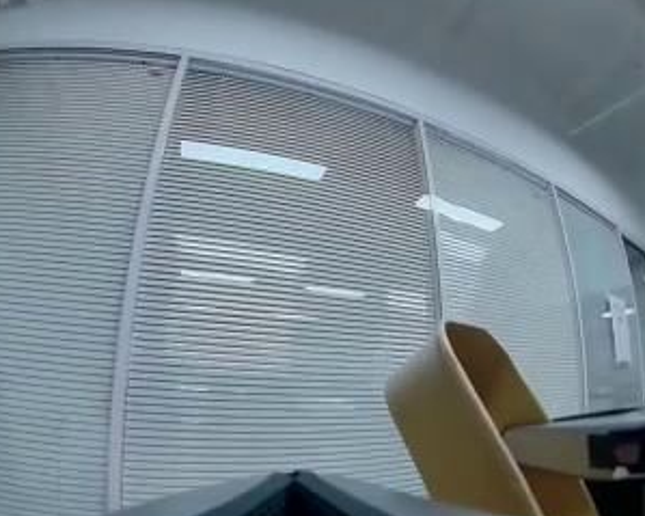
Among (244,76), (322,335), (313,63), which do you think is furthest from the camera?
(313,63)

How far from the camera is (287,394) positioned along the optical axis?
0.837 m

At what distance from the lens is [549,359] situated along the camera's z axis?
4.304 ft

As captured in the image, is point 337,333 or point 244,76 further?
point 244,76

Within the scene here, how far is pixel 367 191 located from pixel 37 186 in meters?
1.050

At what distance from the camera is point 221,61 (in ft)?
3.542

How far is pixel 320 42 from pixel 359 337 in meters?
1.253

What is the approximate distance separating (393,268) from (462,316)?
0.336m

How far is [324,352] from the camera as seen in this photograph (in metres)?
0.919

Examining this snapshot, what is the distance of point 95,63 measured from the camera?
0.926 metres

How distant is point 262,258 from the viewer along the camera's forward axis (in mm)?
935

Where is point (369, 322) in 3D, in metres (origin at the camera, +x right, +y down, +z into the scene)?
(0.151, 0.200, 1.008)

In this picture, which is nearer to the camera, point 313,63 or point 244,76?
point 244,76

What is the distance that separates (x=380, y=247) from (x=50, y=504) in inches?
48.73

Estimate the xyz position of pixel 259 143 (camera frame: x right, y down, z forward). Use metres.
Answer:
(-0.199, -0.381, 1.058)

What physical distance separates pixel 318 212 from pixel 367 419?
66.7cm

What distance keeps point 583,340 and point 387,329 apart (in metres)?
1.268

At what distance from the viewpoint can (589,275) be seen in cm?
167.9

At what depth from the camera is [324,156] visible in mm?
1144

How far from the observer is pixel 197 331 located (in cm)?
79.7

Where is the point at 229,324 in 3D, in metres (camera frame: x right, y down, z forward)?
(-0.249, 0.177, 0.836)

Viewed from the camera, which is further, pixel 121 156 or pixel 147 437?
pixel 121 156

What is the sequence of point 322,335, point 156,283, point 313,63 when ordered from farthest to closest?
point 313,63
point 322,335
point 156,283
